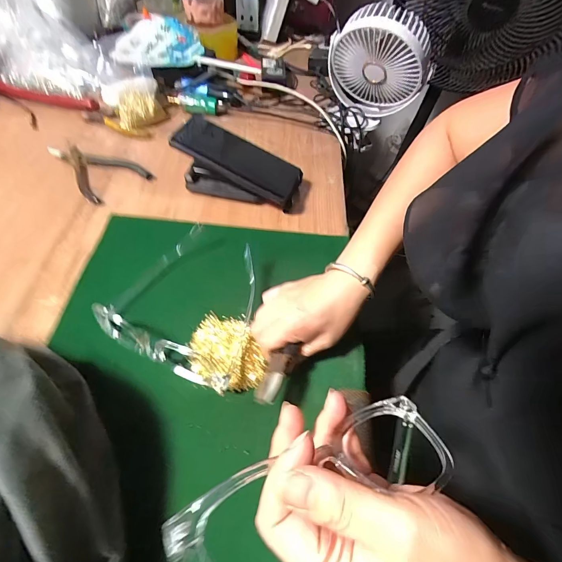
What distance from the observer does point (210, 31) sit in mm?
642

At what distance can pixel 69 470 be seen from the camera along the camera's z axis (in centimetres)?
19.6

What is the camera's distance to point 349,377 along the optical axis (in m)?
0.31

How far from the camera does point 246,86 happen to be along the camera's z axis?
589mm

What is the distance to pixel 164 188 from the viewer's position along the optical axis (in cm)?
44.7

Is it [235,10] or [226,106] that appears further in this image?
[235,10]

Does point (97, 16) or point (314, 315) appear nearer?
point (314, 315)

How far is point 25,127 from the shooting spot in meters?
0.50

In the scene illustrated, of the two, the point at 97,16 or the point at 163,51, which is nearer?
the point at 163,51

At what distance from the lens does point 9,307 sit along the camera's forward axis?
0.33 metres

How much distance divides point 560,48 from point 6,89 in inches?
42.39

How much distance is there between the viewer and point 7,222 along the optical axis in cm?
39.9

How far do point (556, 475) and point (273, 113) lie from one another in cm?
56.8

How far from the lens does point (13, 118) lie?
1.689 ft

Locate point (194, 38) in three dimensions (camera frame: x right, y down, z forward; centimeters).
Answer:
(-15.6, -44.1, 58.2)

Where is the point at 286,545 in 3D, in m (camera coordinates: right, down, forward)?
(0.002, 0.109, 0.132)

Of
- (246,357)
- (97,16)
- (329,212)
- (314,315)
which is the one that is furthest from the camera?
(97,16)

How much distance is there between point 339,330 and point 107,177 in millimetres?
384

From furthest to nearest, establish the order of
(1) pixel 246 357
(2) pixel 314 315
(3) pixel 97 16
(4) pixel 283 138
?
(3) pixel 97 16
(4) pixel 283 138
(1) pixel 246 357
(2) pixel 314 315

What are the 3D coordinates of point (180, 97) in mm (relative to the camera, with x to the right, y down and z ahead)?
(-168, -308, 538)

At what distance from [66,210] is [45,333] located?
0.17m

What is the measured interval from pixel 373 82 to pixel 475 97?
0.27 metres

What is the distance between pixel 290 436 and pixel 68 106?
62.9 cm
